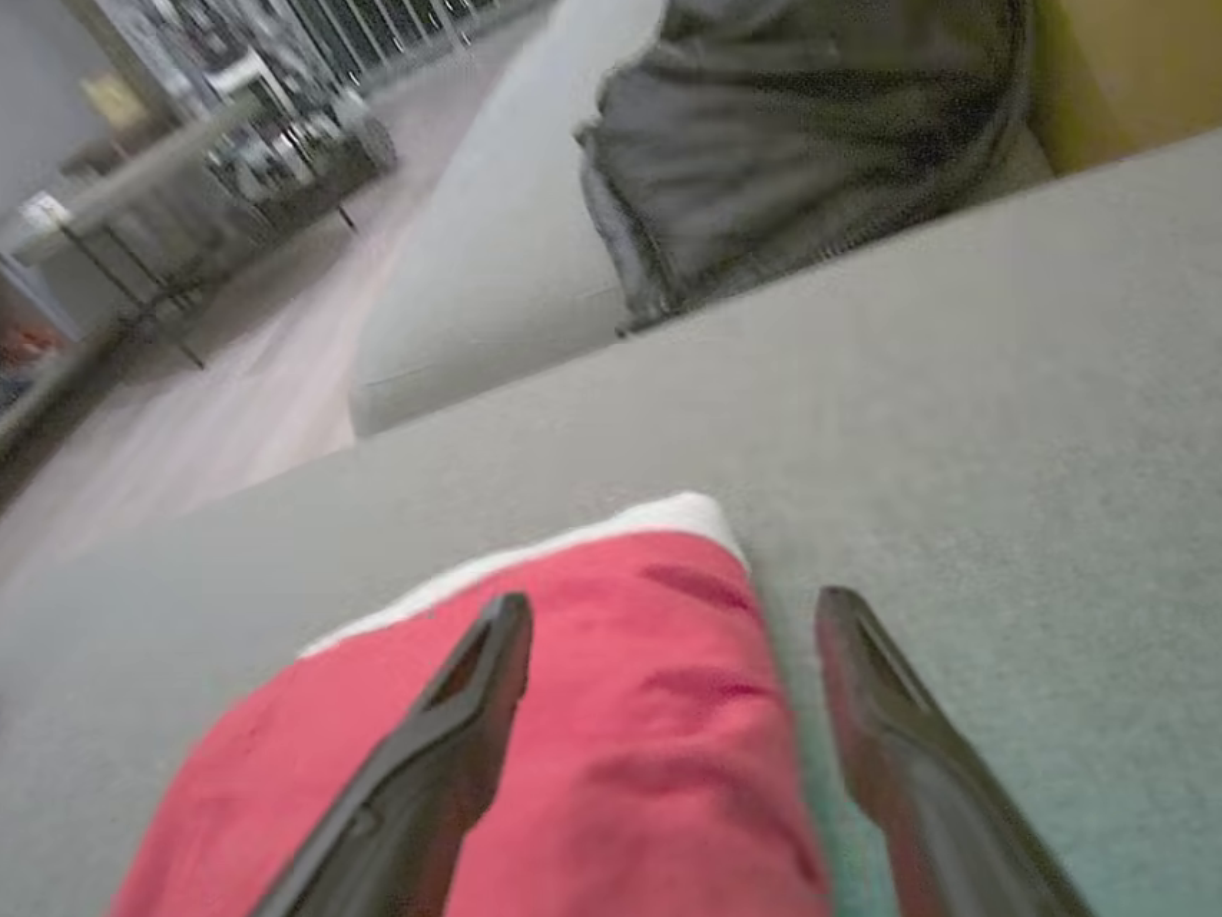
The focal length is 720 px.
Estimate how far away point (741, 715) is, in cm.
13.7
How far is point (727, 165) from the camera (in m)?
0.412
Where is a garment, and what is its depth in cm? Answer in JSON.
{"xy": [810, 122], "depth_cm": 40.2}
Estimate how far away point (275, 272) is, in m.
2.315
